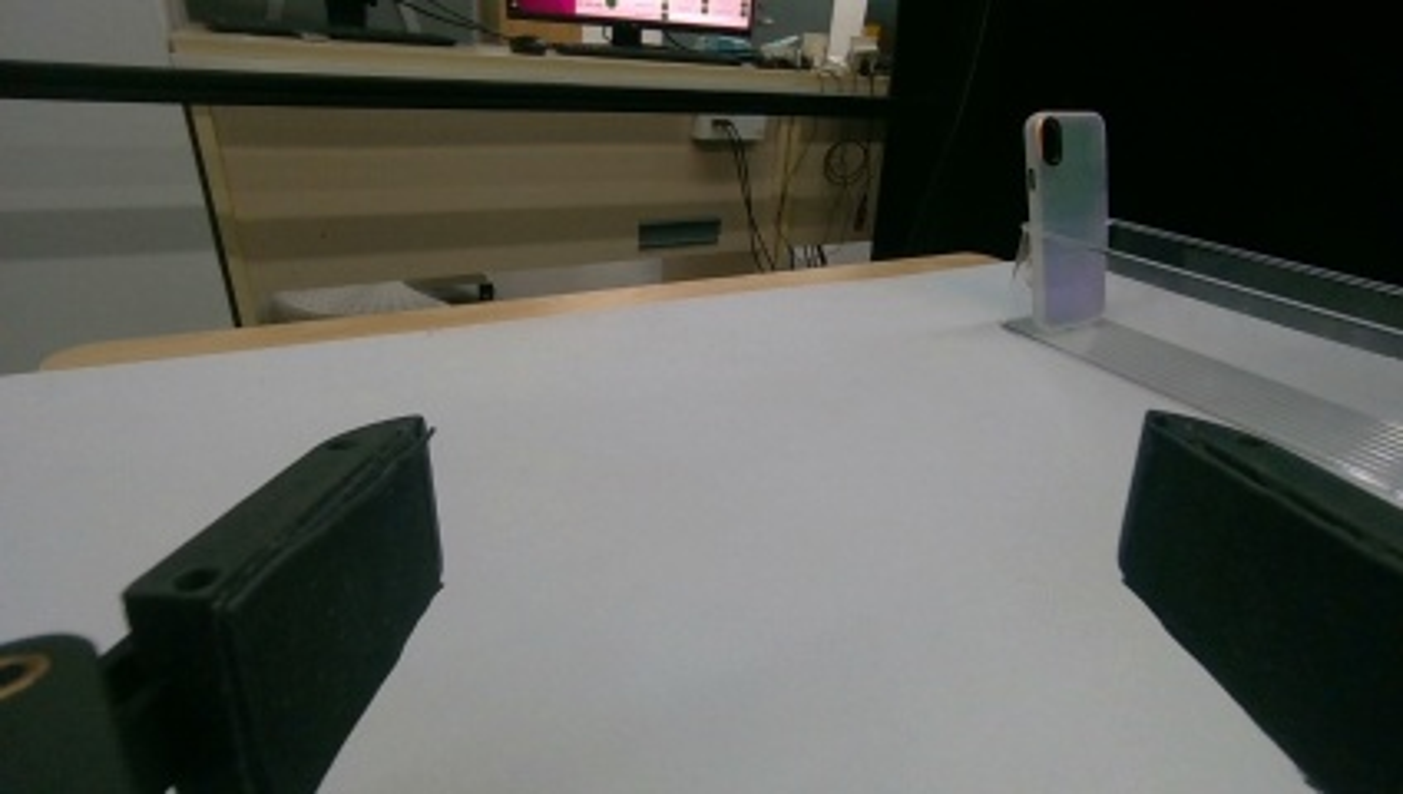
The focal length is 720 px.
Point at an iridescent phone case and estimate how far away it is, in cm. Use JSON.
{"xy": [1063, 223], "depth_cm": 48.6}
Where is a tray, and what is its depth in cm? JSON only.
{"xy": [1229, 388], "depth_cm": 41.3}
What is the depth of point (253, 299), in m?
1.319
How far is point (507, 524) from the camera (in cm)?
27.2
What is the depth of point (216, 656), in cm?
5.5
